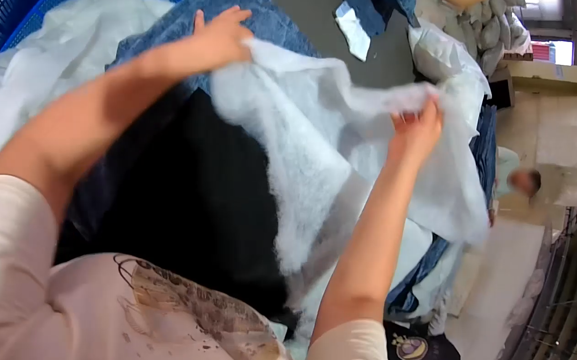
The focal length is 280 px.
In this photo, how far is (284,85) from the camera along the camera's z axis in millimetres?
422

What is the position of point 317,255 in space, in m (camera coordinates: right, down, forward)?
(0.056, 0.142, 0.512)

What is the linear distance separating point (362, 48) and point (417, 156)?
48.2cm

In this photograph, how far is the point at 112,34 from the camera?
0.680 meters

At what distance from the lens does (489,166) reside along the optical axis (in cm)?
91.2

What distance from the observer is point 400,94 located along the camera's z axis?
1.366ft

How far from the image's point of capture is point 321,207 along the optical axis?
487 millimetres

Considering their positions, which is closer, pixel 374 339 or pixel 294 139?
pixel 374 339

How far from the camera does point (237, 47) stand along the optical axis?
0.332m

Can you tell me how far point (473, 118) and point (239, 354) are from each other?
95.1 centimetres

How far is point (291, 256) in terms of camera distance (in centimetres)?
46.2

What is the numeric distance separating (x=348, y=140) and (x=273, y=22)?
0.878ft

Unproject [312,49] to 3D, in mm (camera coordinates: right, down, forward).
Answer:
(49, -244, 490)

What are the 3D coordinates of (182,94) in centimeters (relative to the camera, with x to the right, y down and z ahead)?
(-13.9, -11.2, 34.0)

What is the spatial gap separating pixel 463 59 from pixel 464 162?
605 millimetres

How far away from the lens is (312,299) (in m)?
0.549

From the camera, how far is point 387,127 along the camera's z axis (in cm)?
51.2

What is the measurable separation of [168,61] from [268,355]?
1.079 ft

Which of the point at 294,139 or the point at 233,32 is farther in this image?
the point at 294,139

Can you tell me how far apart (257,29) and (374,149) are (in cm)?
32.9
